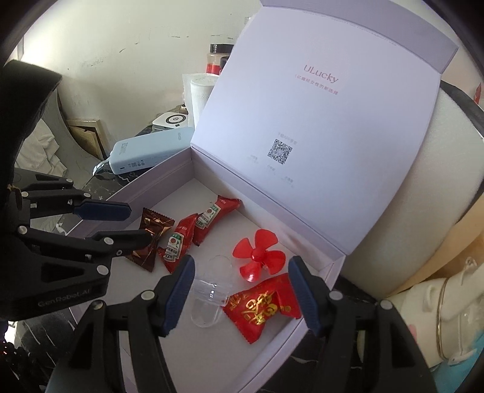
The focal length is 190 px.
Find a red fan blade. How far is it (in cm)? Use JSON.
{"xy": [274, 261], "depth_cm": 17.3}
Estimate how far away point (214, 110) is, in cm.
19.3
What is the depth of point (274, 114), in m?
0.161
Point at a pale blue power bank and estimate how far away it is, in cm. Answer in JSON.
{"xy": [142, 152], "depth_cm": 25.5}
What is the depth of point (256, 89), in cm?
16.3
